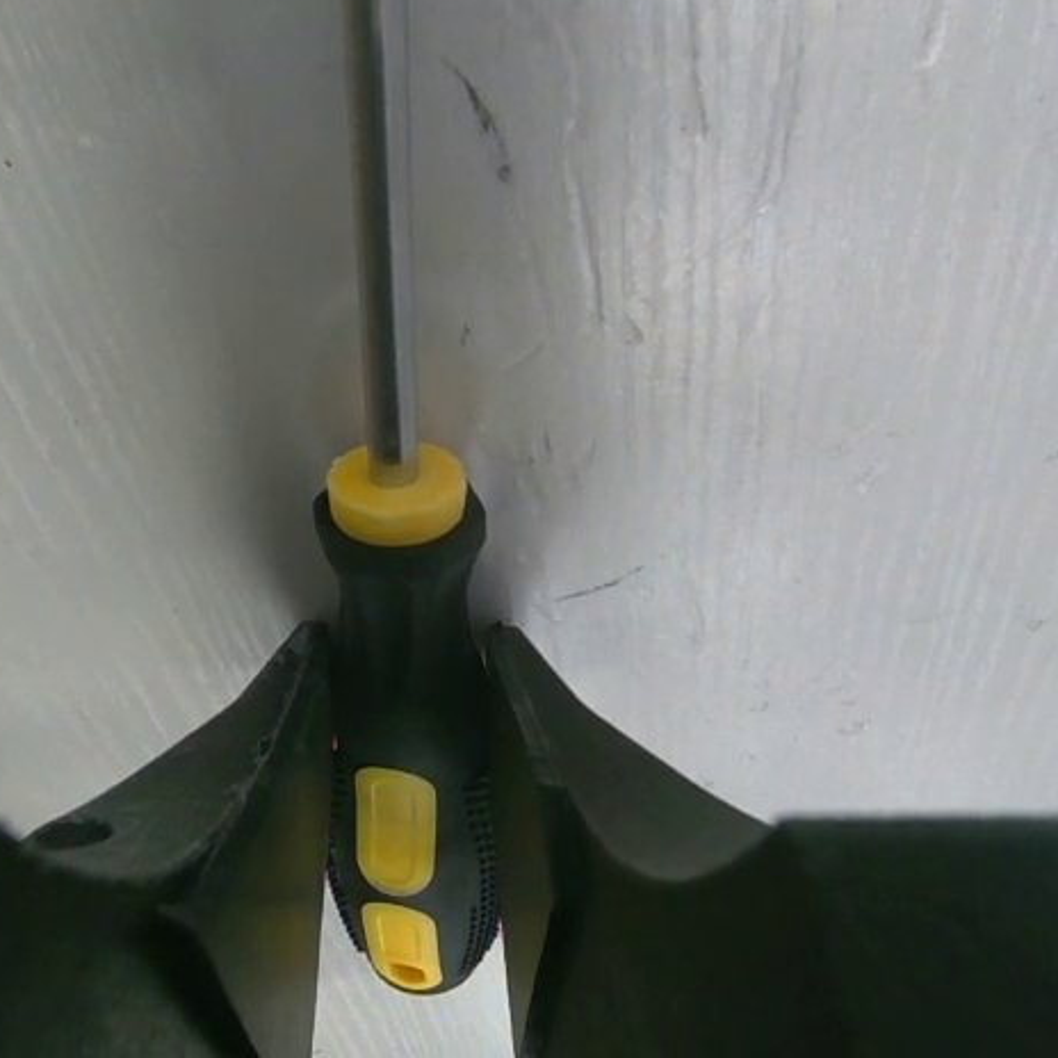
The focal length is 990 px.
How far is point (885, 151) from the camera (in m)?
0.101
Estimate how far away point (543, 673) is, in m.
0.116
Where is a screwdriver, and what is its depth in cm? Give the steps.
Position in the image: (397, 509)
Edges: (328, 480), (464, 476)
Size in the image = sqrt((464 - 328)^2 + (480 - 476)^2) = 136 px
Physical size: about 1.6 cm
Depth = focal length * physical size / size in the image = 990 * 1.6 / 136 = 11.6 cm
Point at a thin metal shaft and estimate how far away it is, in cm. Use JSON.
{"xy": [384, 288], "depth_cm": 10.9}
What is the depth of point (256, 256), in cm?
11.0
